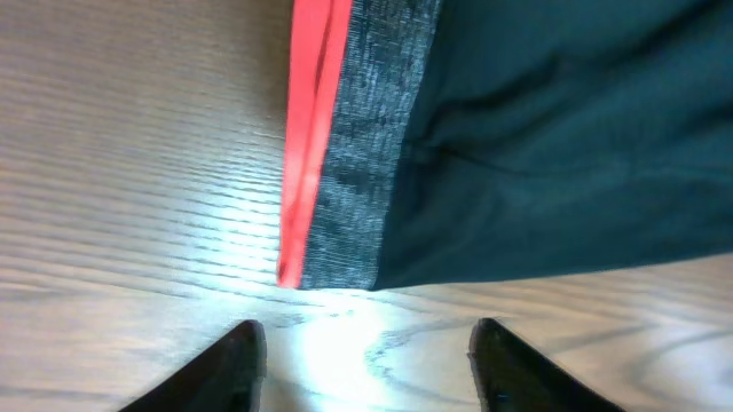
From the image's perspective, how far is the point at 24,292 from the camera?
0.602ft

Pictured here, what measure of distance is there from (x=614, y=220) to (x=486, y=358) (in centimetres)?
19.6

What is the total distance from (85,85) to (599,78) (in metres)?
0.251

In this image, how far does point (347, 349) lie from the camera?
228mm

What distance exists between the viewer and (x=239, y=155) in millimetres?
180

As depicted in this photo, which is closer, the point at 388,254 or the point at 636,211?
the point at 388,254

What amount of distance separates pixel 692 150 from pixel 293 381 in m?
0.280

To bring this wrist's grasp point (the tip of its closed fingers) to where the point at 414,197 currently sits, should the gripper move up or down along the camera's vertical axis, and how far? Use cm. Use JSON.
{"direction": "up", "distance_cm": 3.9}

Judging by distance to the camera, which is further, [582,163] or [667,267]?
[667,267]

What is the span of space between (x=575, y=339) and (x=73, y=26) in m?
0.332

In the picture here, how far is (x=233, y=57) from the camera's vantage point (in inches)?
6.53

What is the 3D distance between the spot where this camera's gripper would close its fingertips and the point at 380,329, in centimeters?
13.9

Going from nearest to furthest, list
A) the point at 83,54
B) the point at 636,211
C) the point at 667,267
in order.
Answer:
the point at 83,54, the point at 636,211, the point at 667,267

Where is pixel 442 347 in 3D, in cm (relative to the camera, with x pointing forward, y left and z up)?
(24.0, -4.7, -9.1)

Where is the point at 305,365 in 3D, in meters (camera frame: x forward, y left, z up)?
(0.227, 0.040, -0.097)

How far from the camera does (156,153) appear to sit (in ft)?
0.569

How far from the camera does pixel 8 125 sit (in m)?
0.159

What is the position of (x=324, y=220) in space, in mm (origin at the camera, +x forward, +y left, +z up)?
(189, 23, -7)

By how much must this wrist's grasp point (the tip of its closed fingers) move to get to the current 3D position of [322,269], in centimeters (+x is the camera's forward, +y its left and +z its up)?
(10.0, 2.4, 0.1)

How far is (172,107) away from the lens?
168mm

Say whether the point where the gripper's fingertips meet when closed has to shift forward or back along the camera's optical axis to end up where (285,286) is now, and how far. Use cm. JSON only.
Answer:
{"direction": "forward", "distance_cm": 10.0}

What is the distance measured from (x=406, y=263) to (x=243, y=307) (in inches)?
3.70

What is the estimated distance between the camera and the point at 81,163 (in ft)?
0.554

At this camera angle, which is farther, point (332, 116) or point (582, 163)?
point (582, 163)

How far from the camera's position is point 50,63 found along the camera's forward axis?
15.5cm

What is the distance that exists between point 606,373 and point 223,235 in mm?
289

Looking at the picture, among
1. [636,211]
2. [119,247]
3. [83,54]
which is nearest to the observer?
[83,54]
